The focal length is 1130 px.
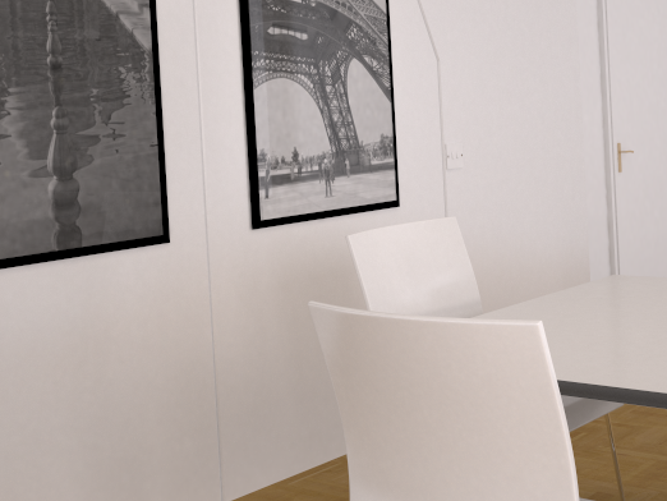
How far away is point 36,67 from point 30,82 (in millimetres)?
49

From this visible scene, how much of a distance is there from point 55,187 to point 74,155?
0.36ft

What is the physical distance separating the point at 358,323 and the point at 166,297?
5.99ft

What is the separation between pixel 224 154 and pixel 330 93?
1.78 ft

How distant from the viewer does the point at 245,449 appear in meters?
3.90

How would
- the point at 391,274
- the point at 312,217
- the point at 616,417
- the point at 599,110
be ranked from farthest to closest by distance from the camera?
the point at 599,110
the point at 616,417
the point at 312,217
the point at 391,274

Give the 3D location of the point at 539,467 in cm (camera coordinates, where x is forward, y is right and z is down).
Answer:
(178, 32, 34)

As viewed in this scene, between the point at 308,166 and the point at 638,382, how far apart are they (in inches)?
83.2

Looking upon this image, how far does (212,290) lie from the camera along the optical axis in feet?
12.3

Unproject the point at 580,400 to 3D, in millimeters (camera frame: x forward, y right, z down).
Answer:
(2923, 636, 385)

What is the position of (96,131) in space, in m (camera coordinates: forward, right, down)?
(3.37, -0.70, -0.35)

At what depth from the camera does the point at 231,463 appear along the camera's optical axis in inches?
152

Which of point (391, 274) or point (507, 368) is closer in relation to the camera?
point (507, 368)

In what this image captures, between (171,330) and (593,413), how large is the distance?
54.8 inches

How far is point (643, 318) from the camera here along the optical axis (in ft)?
8.83

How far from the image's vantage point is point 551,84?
5.25m

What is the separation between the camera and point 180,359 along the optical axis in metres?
3.67

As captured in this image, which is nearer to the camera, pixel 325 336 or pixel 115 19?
pixel 325 336

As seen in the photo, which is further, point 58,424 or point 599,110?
point 599,110

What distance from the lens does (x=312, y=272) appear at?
161 inches

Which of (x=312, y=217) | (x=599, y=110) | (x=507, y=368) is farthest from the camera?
(x=599, y=110)

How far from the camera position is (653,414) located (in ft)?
14.7

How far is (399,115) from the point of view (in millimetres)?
4430
